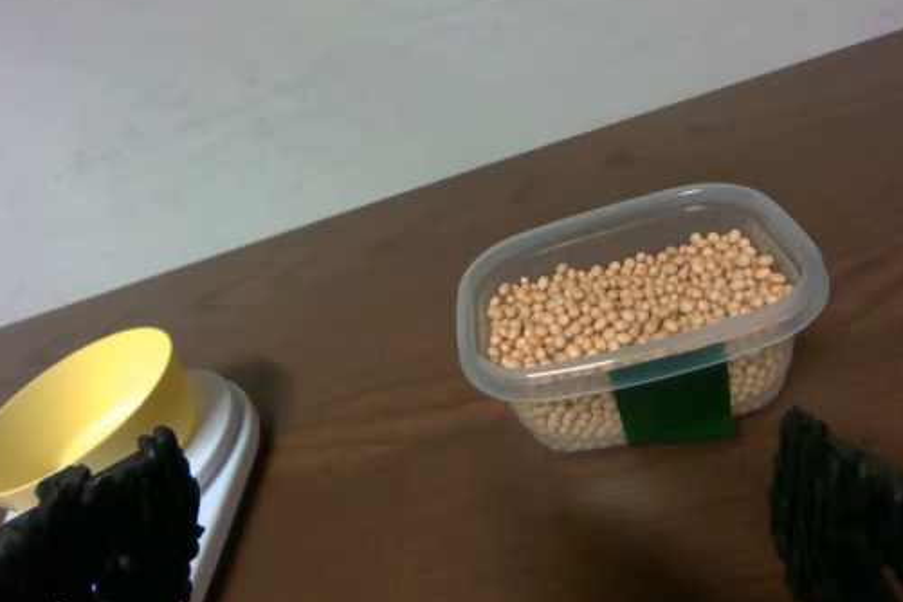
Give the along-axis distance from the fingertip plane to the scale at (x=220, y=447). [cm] 18.9 centimeters.
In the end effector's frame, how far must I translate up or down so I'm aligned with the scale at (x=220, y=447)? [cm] Down: 15.4 centimeters.
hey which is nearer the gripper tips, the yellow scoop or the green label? The green label.
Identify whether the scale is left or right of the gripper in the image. Left.
